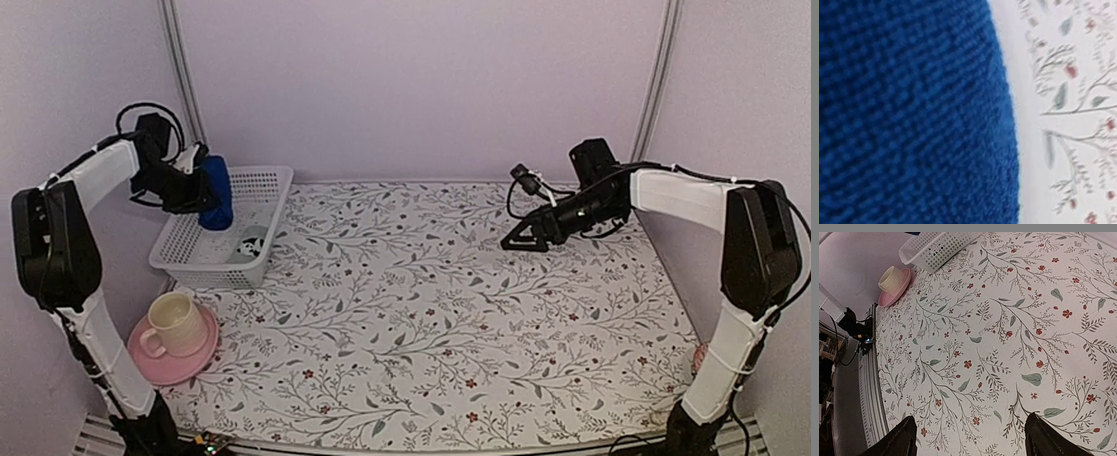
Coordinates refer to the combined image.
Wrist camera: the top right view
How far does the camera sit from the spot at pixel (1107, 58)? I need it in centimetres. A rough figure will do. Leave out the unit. 41
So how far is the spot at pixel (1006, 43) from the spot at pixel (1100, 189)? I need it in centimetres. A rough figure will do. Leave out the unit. 17
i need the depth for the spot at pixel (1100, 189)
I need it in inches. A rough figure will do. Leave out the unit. 14
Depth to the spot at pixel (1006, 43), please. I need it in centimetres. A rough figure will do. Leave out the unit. 34
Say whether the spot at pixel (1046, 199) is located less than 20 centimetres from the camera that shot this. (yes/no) No.
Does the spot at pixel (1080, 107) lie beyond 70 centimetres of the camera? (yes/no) No.
